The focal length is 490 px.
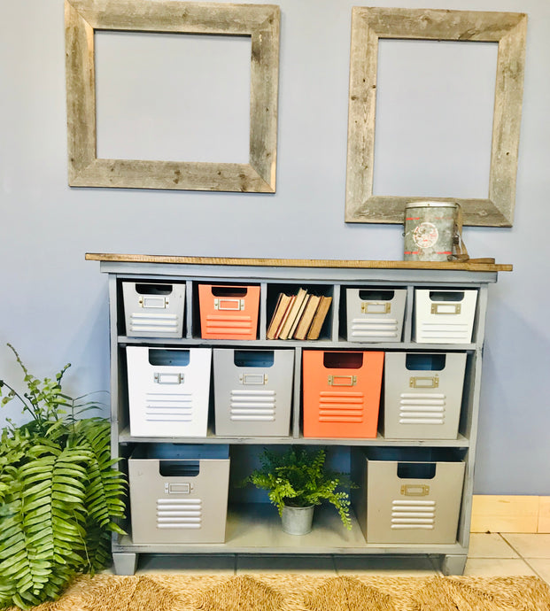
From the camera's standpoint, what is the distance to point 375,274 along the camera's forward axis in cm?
162

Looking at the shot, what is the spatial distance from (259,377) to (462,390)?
0.73m

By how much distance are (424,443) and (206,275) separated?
0.95 m

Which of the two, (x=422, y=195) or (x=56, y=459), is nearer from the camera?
(x=56, y=459)

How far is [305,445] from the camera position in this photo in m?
2.03

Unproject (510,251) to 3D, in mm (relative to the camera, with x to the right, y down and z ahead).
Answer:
(988, -225, 2035)

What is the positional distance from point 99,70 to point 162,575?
1.91 metres

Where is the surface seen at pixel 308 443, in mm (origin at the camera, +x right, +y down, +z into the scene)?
(117, 479, 1687)

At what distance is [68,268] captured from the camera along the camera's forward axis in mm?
1984

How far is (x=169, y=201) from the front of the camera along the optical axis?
197cm

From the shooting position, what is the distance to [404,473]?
1.97 metres

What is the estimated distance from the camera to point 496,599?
160 centimetres

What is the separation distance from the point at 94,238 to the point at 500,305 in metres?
1.71

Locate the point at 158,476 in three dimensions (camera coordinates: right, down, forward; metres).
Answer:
(-0.40, 0.58, 1.65)

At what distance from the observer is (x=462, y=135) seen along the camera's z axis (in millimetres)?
1984

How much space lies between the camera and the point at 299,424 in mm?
1749

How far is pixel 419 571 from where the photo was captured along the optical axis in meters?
1.77

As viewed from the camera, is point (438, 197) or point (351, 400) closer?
point (351, 400)

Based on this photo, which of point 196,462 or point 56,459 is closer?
point 56,459

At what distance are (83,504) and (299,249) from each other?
1237mm

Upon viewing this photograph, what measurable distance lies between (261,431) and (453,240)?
996 millimetres
